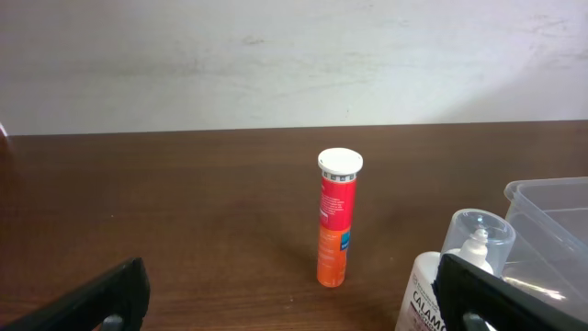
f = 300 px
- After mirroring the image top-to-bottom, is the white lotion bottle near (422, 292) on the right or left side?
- Right
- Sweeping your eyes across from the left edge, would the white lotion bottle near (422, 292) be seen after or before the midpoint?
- After
